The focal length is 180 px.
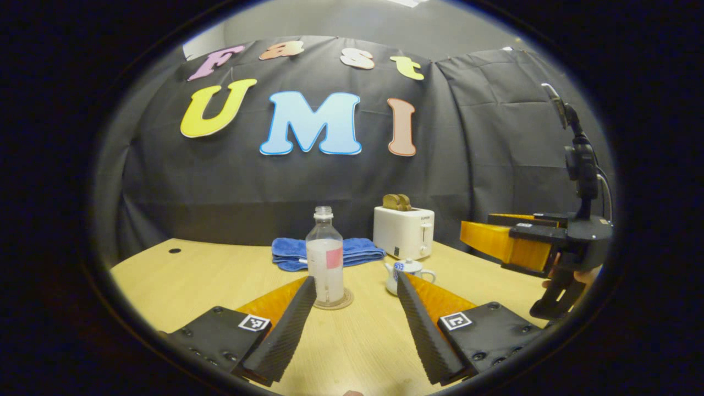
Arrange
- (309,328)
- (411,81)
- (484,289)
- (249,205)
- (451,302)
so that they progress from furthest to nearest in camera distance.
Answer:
(411,81)
(249,205)
(484,289)
(309,328)
(451,302)

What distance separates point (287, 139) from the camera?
589mm

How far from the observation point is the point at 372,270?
18.19 inches

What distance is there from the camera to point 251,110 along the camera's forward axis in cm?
53.6

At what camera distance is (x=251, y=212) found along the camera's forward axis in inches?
22.66

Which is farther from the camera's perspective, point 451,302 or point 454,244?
point 454,244

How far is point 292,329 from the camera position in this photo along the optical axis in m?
0.073

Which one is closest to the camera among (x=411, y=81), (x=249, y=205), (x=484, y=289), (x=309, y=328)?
(x=309, y=328)

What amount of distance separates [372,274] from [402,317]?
0.647 feet

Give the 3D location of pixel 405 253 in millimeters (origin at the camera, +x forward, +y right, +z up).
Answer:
(498, 162, -179)

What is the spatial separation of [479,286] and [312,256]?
0.401 meters

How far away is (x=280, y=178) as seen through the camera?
59.3 centimetres

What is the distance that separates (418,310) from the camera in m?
0.080

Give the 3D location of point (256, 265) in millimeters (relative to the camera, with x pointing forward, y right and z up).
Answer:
(435, -286, -213)

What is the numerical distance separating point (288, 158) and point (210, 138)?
378 mm

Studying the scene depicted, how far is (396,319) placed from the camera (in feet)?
0.794

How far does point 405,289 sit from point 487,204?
766mm

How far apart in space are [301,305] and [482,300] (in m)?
0.380

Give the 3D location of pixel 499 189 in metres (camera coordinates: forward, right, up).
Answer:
(0.569, 0.645, 0.063)

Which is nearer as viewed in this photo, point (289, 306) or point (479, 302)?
point (289, 306)

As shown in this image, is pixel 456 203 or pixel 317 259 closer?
pixel 317 259

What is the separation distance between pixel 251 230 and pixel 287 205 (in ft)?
0.599

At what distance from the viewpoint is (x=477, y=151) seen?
27.00 inches
